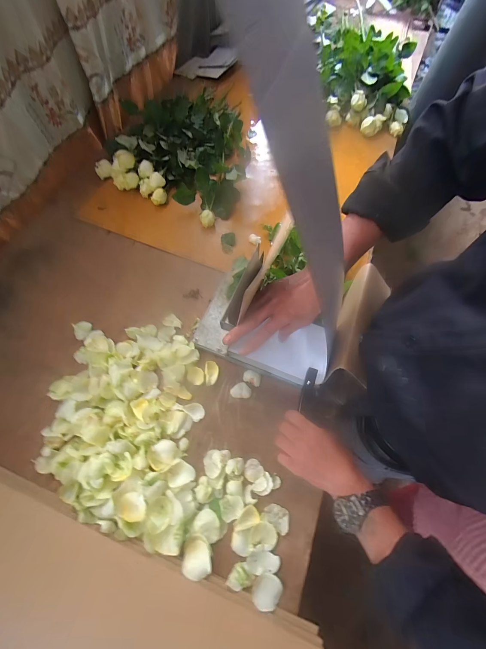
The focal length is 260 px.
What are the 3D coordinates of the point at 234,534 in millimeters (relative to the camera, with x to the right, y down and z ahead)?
(-14, 353, 434)

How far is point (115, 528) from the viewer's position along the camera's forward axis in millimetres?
417

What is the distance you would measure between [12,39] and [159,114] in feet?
1.048

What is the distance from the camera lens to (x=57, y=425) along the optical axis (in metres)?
0.484

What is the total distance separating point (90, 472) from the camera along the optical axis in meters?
0.435

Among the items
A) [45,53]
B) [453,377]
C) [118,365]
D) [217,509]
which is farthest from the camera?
[45,53]

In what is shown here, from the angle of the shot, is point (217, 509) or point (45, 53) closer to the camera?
point (217, 509)

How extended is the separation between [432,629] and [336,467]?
0.546ft

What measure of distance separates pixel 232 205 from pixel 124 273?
36.9 cm

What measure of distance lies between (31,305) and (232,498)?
610mm

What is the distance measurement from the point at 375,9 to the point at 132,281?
1946 millimetres

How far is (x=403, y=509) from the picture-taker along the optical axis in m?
0.560

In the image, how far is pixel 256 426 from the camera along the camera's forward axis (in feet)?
1.676

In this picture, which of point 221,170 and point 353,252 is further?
point 221,170

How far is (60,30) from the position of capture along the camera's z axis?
0.588 meters

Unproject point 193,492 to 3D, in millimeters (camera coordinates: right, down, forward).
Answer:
(-87, 298, 456)

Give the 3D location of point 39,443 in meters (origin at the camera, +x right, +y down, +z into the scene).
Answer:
(-0.377, 0.221, 0.477)

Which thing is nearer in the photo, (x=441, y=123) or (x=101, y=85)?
(x=441, y=123)

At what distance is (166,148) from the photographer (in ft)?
2.427

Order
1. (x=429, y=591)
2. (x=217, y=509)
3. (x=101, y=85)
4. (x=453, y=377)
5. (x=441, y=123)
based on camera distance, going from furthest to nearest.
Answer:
(x=101, y=85) > (x=217, y=509) > (x=441, y=123) > (x=429, y=591) > (x=453, y=377)

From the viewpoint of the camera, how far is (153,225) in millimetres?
701

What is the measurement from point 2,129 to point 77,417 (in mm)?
645

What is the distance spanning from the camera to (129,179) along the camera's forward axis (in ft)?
2.327
